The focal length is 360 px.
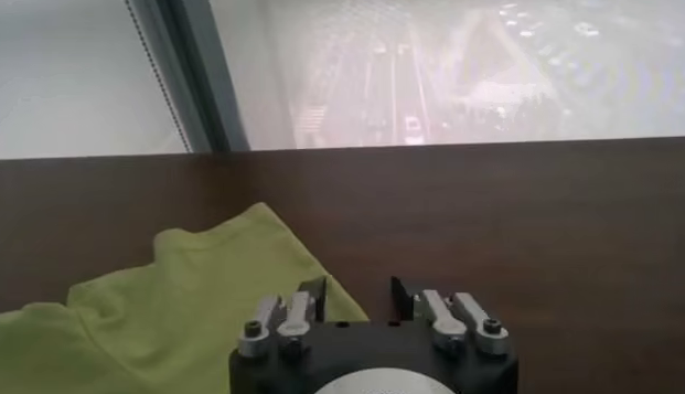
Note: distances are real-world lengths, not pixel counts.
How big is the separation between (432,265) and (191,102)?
48.4cm

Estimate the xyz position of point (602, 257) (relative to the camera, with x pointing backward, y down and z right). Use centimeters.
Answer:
(-22.7, 3.8, 16.5)

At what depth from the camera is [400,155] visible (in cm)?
33.5

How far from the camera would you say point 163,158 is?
0.375 meters

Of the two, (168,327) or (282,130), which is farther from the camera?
(282,130)

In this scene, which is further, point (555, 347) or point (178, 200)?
point (178, 200)

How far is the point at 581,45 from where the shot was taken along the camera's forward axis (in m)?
0.492

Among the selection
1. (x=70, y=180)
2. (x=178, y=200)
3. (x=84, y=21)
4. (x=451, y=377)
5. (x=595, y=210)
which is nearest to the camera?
(x=451, y=377)

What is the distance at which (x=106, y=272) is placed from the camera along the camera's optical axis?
26.1 centimetres

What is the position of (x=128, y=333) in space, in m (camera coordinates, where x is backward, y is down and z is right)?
(-0.242, 0.092, -0.144)

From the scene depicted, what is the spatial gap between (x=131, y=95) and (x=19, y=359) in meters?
0.452

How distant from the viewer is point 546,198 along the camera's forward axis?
0.895ft

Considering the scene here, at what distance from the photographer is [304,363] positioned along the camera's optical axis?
13.7 centimetres

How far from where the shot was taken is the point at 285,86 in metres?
0.565

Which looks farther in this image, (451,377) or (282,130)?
(282,130)

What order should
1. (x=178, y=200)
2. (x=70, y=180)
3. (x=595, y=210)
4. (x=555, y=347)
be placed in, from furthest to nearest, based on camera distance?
(x=70, y=180)
(x=178, y=200)
(x=595, y=210)
(x=555, y=347)

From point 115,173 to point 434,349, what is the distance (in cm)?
35.4

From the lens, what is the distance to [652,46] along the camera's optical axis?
1.589 feet

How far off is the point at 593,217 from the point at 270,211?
235 mm

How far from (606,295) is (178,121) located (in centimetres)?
60.6

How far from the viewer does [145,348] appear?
9.30 inches

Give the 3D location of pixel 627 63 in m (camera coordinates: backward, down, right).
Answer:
(-0.499, -0.185, 0.395)

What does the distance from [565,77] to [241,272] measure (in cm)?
52.3
